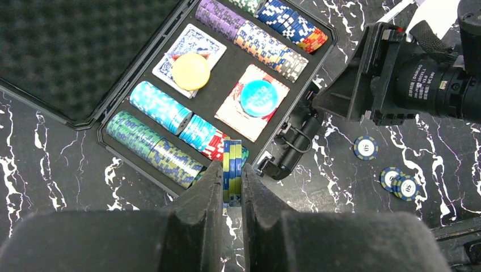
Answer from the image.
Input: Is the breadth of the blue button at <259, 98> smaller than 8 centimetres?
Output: Yes
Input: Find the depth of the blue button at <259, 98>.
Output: The camera is 32.2 centimetres from the blue button at <259, 98>.
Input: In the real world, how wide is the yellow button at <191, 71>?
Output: Around 4.9 centimetres, I'd say.
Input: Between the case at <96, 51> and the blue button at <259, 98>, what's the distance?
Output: Approximately 21.9 centimetres.
